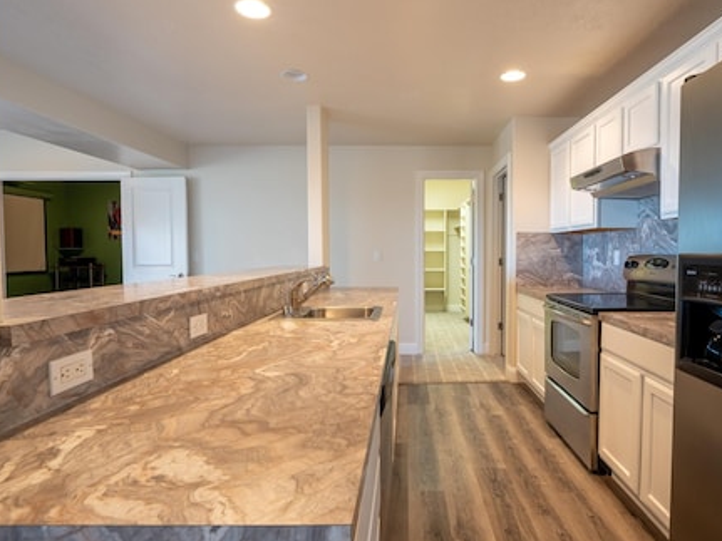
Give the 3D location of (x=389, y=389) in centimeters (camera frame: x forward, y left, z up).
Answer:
(185, -14, -54)

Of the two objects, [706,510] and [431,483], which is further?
[431,483]

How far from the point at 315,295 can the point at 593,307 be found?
5.97 feet

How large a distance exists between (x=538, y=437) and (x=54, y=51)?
12.6ft

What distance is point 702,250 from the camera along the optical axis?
1058 millimetres

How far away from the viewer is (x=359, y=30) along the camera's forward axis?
224 cm

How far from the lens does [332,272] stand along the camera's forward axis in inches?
191

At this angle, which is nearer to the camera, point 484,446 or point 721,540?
point 721,540

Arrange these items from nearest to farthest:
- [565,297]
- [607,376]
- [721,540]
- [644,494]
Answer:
[721,540] → [644,494] → [607,376] → [565,297]

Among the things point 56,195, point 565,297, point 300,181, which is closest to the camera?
point 565,297

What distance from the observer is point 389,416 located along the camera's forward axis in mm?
1821

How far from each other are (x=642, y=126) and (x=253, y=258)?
4.15 meters

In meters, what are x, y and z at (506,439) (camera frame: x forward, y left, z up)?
(2.52, -0.95, -1.08)

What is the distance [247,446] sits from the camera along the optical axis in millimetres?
708

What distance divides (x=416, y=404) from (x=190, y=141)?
12.5 ft

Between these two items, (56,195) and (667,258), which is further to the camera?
(56,195)

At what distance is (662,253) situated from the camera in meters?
2.29

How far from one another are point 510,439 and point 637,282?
1.29 meters

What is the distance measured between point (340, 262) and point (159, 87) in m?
2.37

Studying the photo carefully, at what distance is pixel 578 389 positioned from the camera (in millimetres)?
2148

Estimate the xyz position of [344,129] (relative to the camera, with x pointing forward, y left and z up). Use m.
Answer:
(4.13, 0.13, 1.40)

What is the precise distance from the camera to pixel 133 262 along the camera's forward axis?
5.03 meters

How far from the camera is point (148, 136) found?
4.36 m
